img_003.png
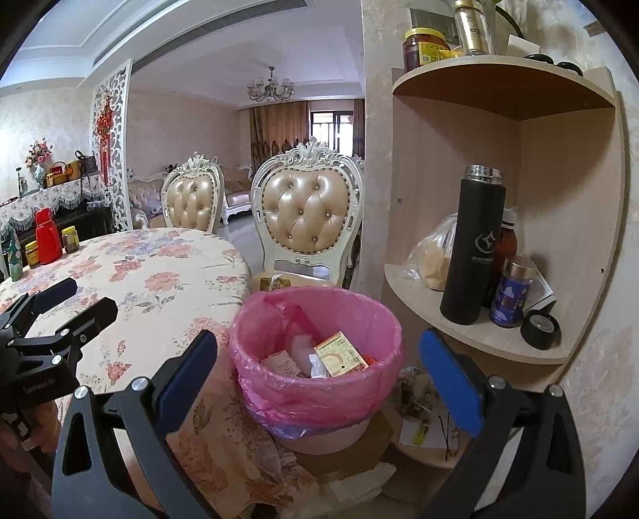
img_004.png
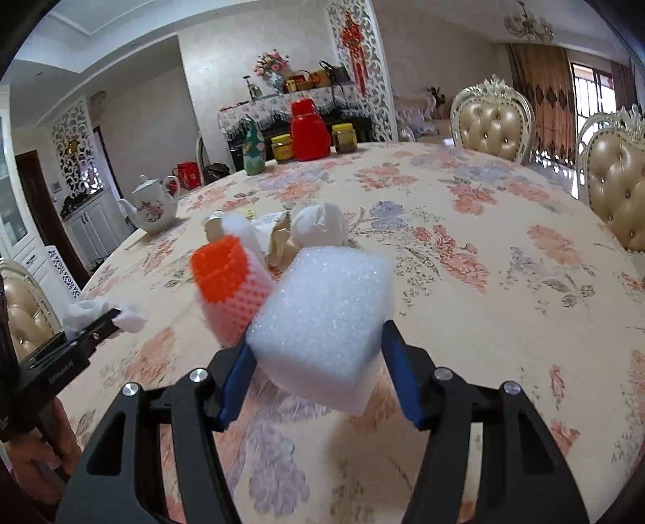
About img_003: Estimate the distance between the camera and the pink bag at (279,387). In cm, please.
23.4
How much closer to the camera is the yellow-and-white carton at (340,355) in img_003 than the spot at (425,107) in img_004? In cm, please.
243.3
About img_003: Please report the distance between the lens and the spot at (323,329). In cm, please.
45.6
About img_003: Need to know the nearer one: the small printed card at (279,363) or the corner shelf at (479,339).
corner shelf
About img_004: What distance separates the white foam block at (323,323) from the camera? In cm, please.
9.5
